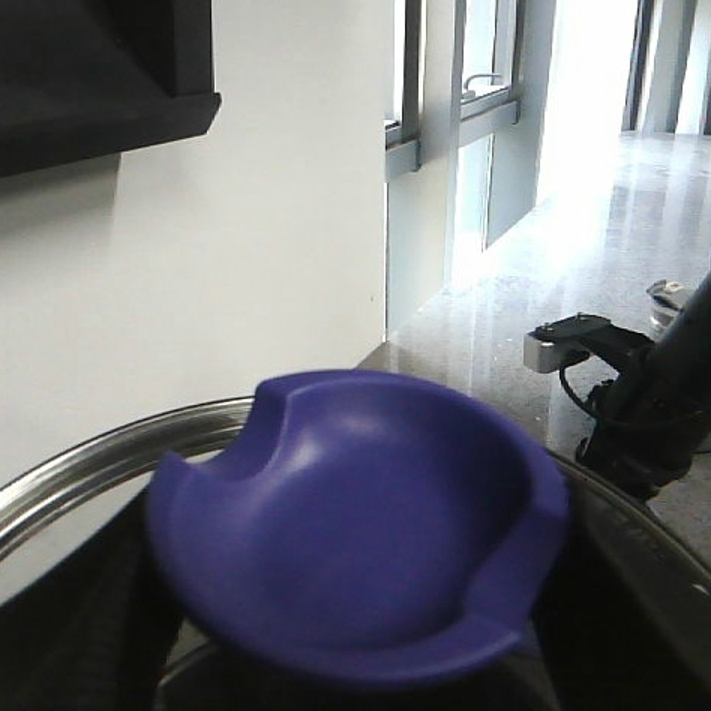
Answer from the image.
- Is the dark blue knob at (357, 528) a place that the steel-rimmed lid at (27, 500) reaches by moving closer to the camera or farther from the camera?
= closer
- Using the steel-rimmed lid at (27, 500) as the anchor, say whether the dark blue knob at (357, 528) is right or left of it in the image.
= right
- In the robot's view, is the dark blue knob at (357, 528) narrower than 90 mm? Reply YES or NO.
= YES
